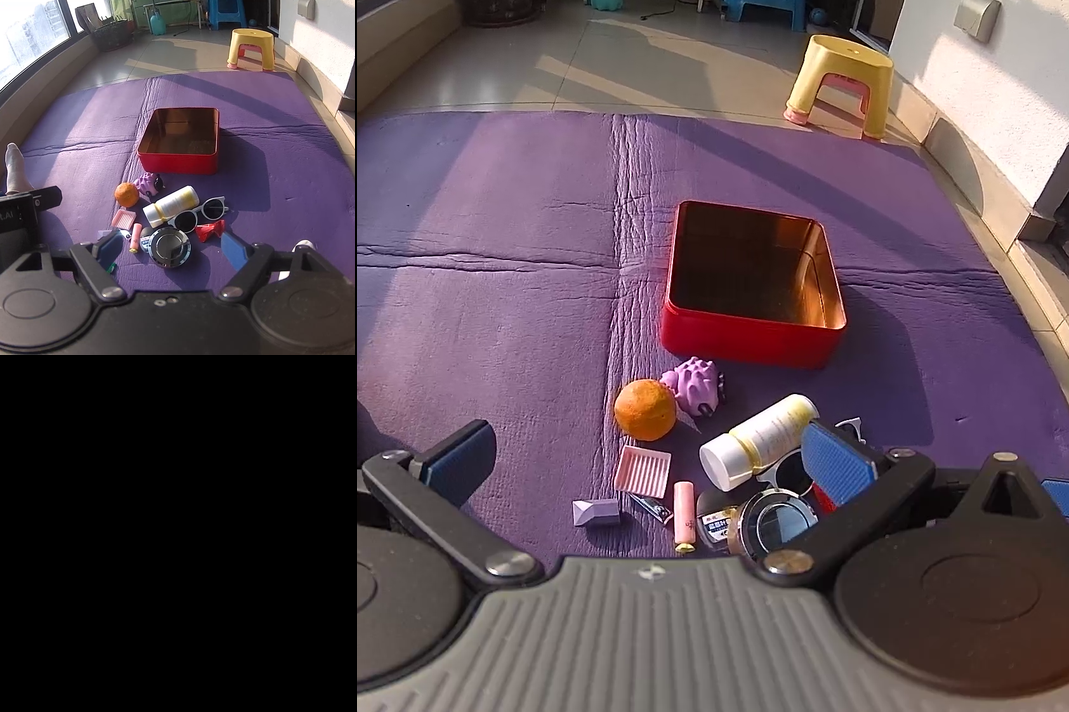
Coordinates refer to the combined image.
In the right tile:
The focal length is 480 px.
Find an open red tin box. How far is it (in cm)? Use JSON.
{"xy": [751, 332], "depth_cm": 45.2}
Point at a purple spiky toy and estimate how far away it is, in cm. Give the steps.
Pixel: (695, 389)
Edges: (681, 363), (712, 412)
Apparent size = √((712 - 681)² + (412 - 363)²) = 58 px
Actual size ≈ 5.4 cm
Depth = focal length · actual size / apparent size = 480 · 5.4 / 58 = 44.7 cm
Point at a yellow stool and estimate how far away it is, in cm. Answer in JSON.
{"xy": [843, 81], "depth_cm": 87.5}
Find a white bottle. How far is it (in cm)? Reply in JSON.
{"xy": [757, 439], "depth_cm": 38.5}
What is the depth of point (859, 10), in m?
1.41
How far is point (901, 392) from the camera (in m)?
0.48
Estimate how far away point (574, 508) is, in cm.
37.3
